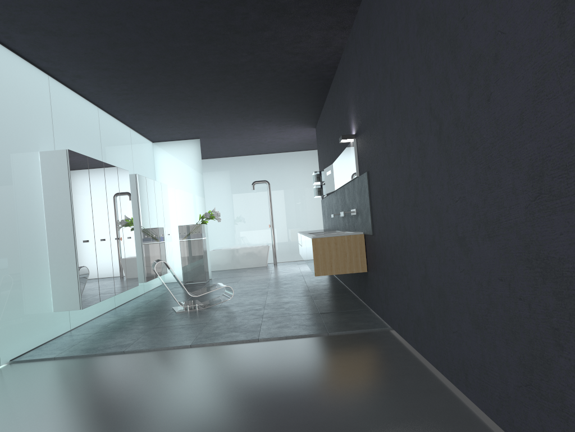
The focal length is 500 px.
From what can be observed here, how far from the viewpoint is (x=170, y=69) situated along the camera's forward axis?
24.9 feet

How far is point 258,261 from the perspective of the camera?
1601 cm

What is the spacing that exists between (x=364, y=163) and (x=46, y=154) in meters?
4.34

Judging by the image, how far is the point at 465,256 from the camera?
3182 millimetres

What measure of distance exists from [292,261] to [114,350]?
37.9ft

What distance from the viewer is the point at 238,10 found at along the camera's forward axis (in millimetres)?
5746

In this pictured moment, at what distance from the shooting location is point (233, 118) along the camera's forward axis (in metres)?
11.4

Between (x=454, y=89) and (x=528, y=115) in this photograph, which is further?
(x=454, y=89)

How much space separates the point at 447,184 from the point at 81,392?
11.5ft

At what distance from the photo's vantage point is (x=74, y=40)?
244 inches

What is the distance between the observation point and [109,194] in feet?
27.5

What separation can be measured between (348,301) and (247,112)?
5127 millimetres

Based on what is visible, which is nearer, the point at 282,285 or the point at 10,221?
the point at 10,221

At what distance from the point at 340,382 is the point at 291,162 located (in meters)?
13.7

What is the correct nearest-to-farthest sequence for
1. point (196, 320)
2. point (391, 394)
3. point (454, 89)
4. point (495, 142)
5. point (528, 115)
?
point (528, 115), point (495, 142), point (454, 89), point (391, 394), point (196, 320)

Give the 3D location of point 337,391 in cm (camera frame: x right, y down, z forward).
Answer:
(38, 125, 379)

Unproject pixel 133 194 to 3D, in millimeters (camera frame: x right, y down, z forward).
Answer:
(-3130, -659, 10108)

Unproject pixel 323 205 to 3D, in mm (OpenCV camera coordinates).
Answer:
(924, -556, 12704)

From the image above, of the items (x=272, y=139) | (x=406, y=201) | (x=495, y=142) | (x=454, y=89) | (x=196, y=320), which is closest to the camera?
(x=495, y=142)

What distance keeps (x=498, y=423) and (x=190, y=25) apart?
5337 mm

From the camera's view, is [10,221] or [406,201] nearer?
[406,201]

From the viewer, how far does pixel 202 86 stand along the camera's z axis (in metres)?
8.61

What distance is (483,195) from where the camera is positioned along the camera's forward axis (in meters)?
2.82
